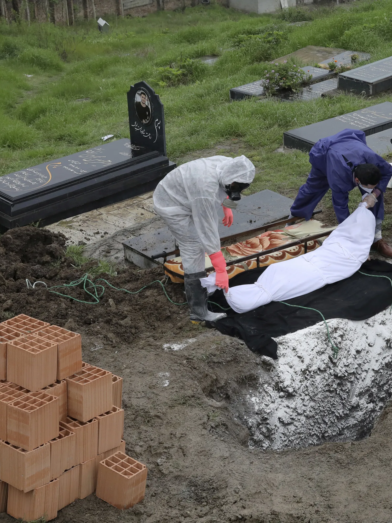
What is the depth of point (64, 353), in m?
3.48
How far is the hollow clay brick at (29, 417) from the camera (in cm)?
321.5
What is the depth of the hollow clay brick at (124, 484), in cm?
346.7
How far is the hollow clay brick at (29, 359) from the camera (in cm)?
335.7
